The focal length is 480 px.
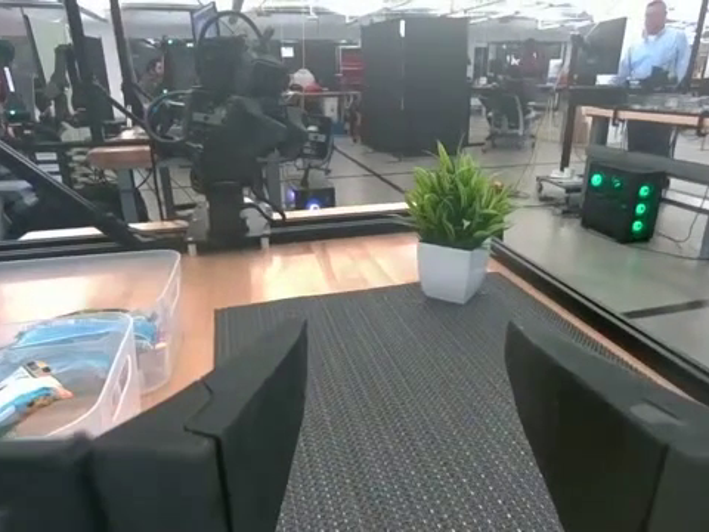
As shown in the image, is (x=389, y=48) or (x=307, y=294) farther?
(x=389, y=48)

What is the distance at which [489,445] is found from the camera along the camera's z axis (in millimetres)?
330

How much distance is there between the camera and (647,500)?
0.063 m

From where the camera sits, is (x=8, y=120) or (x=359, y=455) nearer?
(x=359, y=455)

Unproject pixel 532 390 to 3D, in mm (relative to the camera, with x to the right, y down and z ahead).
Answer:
(36, 25, 96)

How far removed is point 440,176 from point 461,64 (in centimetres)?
455.6

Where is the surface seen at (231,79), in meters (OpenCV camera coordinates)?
(-0.155, -0.235, 0.607)

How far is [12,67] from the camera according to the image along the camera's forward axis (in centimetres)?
235.1

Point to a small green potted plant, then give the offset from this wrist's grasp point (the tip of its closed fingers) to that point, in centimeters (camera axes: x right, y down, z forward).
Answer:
[455, 222], offset (9.4, -6.5, 40.0)

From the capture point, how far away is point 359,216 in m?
0.843

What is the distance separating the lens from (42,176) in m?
0.676

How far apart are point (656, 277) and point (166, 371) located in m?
2.843

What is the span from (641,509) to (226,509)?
0.056m

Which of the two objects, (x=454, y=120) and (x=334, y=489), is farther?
(x=454, y=120)

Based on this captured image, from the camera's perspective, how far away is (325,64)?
16.109ft

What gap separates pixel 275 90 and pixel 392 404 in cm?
41.0

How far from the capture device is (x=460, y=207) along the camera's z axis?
1.652 ft

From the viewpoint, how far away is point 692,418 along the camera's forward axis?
0.061m
